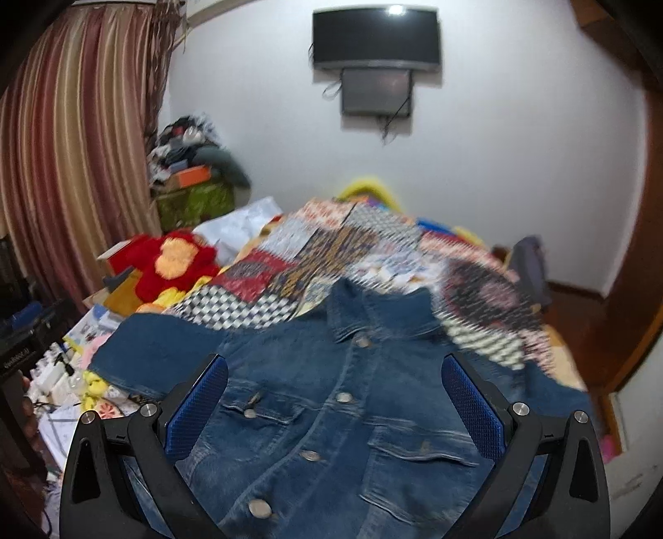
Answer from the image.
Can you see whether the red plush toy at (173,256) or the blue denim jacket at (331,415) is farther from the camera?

The red plush toy is the more distant one.

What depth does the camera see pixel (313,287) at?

About 532 millimetres.

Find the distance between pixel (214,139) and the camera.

About 1540 millimetres.

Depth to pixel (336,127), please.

1370 millimetres from the camera.

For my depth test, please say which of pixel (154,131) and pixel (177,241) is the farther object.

Pixel (154,131) is further away.

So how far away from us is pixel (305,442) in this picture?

About 252 millimetres from the camera.

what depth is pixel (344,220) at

Its depth is about 789 millimetres.

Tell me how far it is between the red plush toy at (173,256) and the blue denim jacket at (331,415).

Approximately 626 millimetres.

